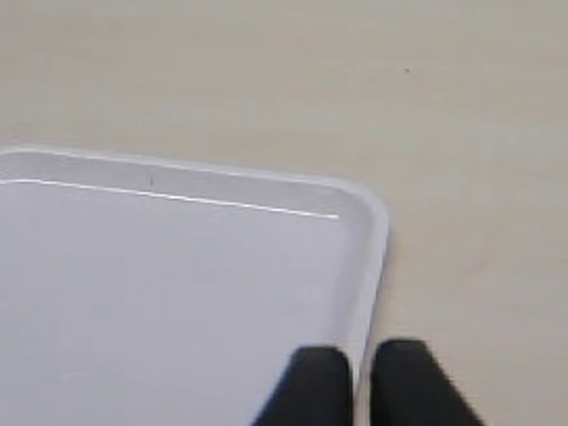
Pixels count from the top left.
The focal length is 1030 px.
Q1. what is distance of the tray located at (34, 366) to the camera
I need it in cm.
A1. 37.4 cm

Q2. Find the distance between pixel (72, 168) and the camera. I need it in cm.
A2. 46.2 cm

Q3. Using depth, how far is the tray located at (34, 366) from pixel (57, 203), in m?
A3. 0.097 m

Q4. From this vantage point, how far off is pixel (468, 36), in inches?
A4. 22.2 in

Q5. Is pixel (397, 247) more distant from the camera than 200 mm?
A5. Yes

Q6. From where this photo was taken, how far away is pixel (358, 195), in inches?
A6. 17.2 in

